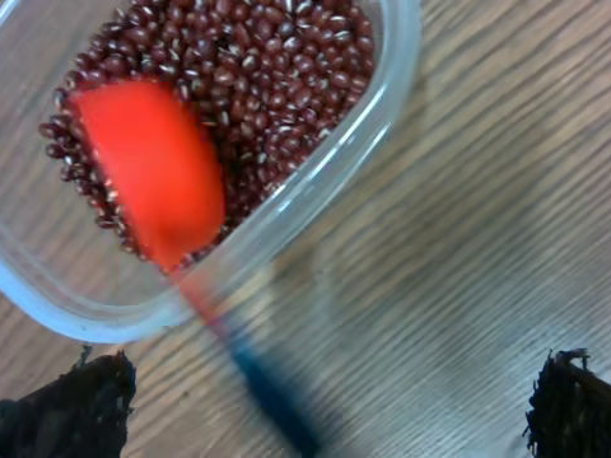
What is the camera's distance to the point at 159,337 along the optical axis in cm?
21.8

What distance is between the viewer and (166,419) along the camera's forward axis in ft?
0.735

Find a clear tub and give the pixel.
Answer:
(27,290)

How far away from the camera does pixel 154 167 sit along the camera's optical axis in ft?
0.498

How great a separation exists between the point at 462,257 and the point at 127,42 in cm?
16.4

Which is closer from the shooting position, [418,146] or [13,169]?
[418,146]

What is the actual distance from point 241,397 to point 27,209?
0.475 feet

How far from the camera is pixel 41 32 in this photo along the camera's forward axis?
0.673 feet

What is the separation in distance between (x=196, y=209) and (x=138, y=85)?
0.167 feet

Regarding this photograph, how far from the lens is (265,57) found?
15.8 centimetres

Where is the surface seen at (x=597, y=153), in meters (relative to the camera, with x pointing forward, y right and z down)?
(0.167, 0.125, -0.033)

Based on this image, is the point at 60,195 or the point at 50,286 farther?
the point at 60,195

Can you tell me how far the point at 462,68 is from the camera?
0.565 ft

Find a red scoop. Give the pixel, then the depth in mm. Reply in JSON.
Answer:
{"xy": [144, 166], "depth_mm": 152}

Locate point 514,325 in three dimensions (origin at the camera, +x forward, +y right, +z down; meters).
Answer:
(0.183, 0.097, 0.044)

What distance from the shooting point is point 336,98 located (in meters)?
0.150

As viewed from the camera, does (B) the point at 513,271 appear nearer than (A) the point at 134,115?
No

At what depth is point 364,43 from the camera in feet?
0.467

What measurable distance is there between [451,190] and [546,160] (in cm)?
4.2
